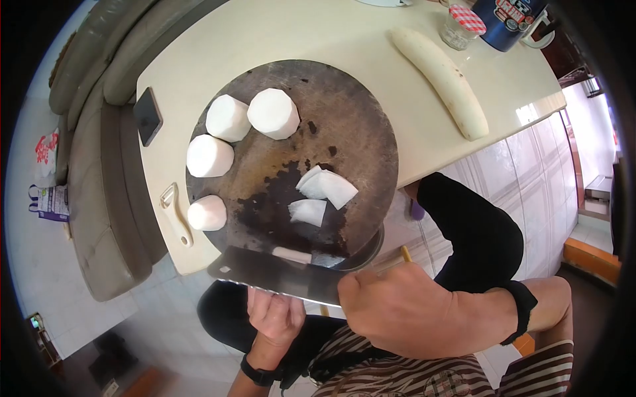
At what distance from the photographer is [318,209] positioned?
248mm

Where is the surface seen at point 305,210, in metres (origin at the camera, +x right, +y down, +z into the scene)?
(-0.014, 0.001, 0.250)

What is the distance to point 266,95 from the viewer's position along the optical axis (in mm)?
207

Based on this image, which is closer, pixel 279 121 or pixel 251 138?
pixel 279 121

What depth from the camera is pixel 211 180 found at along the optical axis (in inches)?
10.62

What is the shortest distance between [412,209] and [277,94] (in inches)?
26.50

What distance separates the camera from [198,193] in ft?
0.912

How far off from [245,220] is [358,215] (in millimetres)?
151

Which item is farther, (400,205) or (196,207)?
(400,205)

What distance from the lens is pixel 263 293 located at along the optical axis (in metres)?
0.202

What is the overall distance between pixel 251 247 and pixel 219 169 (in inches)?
4.56

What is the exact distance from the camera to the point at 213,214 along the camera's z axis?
0.249 m

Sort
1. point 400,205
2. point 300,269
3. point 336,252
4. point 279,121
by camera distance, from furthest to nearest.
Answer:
point 400,205
point 336,252
point 300,269
point 279,121

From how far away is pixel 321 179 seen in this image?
0.236m

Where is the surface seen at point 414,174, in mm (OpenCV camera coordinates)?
(142, -50, 267)

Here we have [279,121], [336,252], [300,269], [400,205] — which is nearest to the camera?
[279,121]

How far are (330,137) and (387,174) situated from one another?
0.271 ft

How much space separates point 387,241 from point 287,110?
66.8cm

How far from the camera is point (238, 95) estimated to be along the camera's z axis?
0.250 m

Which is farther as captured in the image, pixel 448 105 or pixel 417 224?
pixel 417 224

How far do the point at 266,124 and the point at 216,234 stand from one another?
0.178 meters

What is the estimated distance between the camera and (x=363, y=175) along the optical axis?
24.0 centimetres

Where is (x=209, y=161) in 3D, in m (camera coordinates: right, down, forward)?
(-0.132, -0.059, 0.222)
